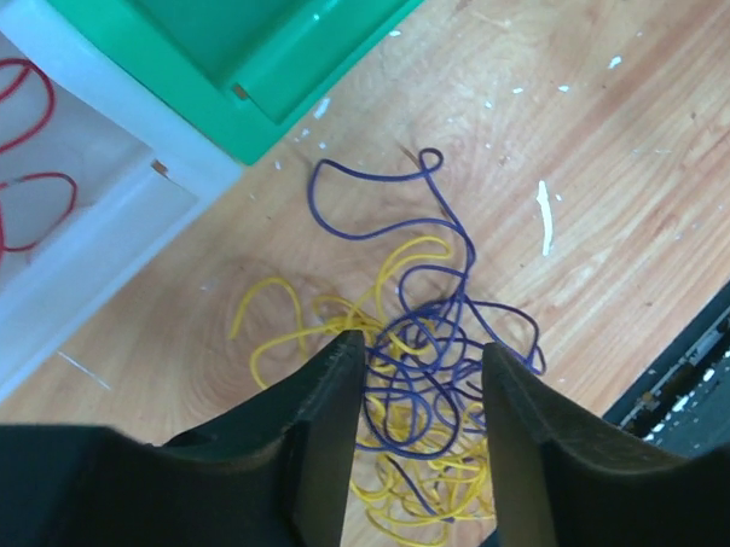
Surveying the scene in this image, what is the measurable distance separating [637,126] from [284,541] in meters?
0.23

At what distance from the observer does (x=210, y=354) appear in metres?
0.21

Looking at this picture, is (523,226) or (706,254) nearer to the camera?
(523,226)

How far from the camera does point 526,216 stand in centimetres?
22.4

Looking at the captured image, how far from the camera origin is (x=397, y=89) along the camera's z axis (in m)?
0.20

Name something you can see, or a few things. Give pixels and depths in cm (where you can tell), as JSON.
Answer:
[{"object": "cables", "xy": [434, 374]}, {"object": "white bin", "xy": [83, 228], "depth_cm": 15.0}]

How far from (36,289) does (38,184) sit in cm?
4.7

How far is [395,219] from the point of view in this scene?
0.21 meters

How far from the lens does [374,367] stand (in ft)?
0.75

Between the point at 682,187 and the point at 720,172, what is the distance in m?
0.02

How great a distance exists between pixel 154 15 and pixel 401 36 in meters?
0.08

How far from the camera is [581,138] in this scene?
21.8cm

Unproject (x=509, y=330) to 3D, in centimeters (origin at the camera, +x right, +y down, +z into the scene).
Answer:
(6.8, 2.7, 23.9)

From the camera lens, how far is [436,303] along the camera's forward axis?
0.23m

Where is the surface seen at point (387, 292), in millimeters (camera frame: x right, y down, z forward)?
(10, 8, 221)

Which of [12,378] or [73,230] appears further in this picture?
[12,378]

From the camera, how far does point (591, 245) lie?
235 millimetres

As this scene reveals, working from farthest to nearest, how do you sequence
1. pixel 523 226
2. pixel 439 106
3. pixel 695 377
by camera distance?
pixel 695 377 → pixel 523 226 → pixel 439 106
